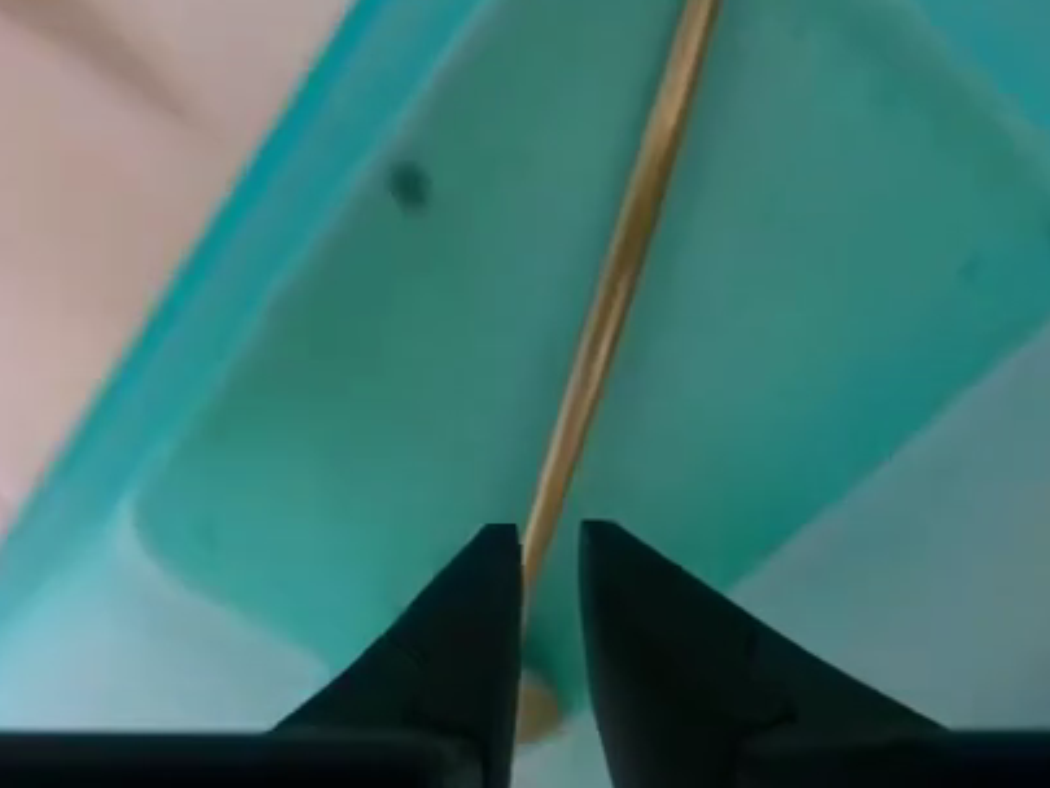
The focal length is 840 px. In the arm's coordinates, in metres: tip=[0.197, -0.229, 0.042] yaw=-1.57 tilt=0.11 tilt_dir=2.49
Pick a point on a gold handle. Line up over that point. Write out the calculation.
Gold handle: pixel (618, 281)
Going straight down, the gripper lands at: (553, 401)
Error right in the picture ≈ 0.011 m
Error up in the picture ≈ 0.024 m
Picture right, in the arm's axes = (cos(yaw), sin(yaw)) = (cos(-1.57), sin(-1.57)) = (0.001, -1.000)
Picture up, in the arm's axes = (-sin(yaw), cos(yaw)) = (1.000, 0.001)
Move = error right * picture right + error up * picture up = 0.011 * (0.001, -1.000) + 0.024 * (1.000, 0.001) = (0.024, -0.011) m
Goal = tip + move = (0.197, -0.229) + (0.024, -0.011) = (0.221, -0.240) m
Distance to move = sqrt(0.024^2 + (-0.011)^2) = 0.026 m
Already lined up (within 0.02 m)? 0.026 >= 0.02, so no
